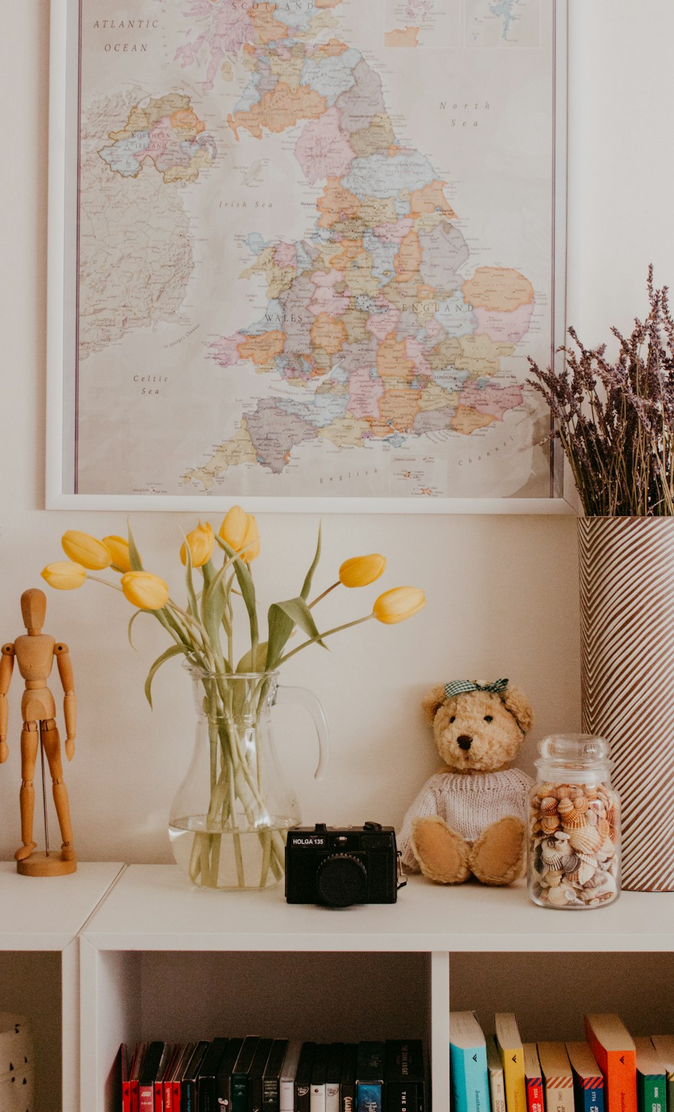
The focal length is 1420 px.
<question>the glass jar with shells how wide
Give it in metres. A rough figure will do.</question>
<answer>About 0.1m</answer>
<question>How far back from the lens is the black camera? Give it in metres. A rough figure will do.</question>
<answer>About 1.4m</answer>
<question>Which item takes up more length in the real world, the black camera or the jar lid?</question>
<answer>The black camera</answer>
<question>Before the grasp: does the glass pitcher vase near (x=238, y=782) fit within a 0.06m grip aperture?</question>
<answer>No</answer>
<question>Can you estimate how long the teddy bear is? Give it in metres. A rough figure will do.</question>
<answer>About 0.2m</answer>
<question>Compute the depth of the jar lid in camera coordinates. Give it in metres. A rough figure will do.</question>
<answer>About 1.4m</answer>
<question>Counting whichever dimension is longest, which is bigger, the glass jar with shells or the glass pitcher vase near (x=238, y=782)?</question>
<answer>The glass pitcher vase</answer>
